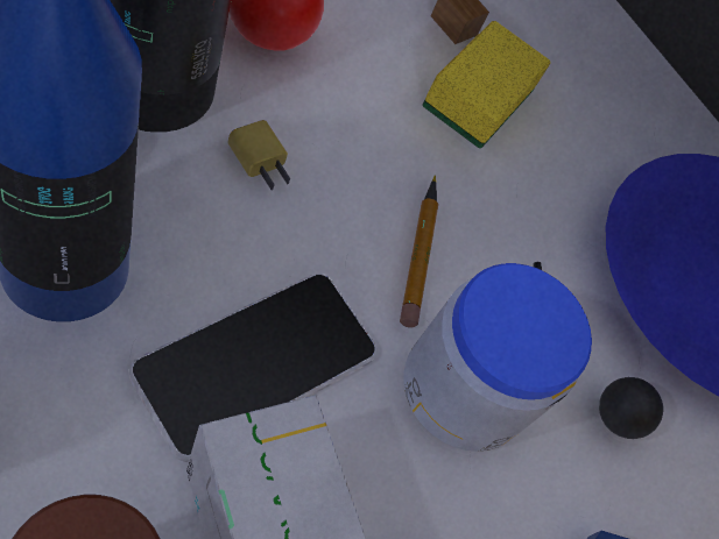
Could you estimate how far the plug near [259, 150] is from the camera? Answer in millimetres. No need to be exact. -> 597 mm
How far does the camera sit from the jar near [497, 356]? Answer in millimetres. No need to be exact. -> 469 mm
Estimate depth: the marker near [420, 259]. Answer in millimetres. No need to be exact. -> 594 mm
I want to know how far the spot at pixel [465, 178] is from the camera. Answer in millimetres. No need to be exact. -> 655 mm
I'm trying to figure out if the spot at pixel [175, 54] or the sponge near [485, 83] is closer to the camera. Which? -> the spot at pixel [175, 54]
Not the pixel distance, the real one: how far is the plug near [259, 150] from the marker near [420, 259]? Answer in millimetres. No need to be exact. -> 132 mm
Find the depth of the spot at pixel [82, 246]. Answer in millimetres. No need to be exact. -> 452 mm
